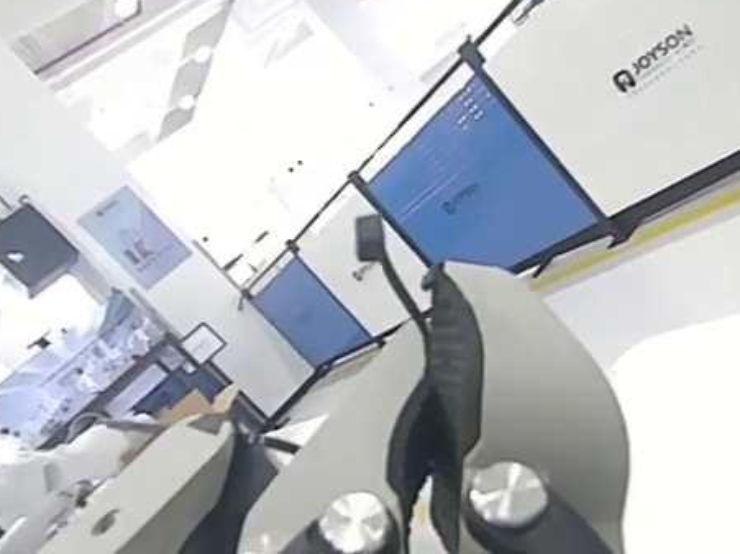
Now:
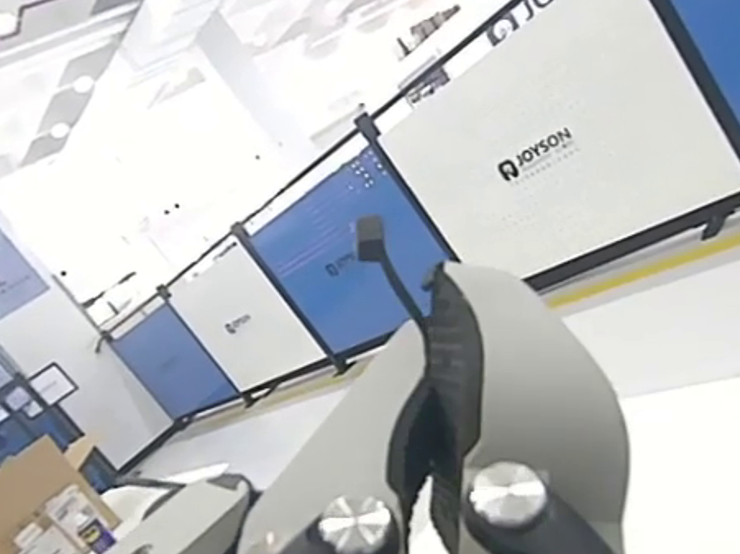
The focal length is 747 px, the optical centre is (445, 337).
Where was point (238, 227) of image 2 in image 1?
[355, 175]
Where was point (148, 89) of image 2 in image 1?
[262, 49]
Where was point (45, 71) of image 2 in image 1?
[167, 46]
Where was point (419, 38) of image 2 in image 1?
out of view
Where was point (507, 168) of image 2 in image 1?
[623, 78]
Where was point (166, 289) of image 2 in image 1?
[295, 243]
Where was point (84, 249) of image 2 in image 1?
[220, 215]
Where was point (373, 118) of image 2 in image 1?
[476, 45]
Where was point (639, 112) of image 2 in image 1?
out of view
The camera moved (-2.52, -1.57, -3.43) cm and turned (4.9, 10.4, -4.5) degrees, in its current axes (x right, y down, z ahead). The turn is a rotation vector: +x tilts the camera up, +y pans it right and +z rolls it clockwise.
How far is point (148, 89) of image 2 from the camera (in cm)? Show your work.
In image 1: (262, 49)
Lens distortion: small
With the camera's turn undone = (262, 49) rotated by (-4.9, -10.4, 4.5) degrees = (140, 86)
Parallax in x = 140 - 148 = -8 px, too small to triangulate
Estimated depth ~ 614.4 cm
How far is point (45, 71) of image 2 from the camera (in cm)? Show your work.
In image 1: (167, 46)
Lens distortion: too large to triangulate
Estimated depth ~ 579.3 cm
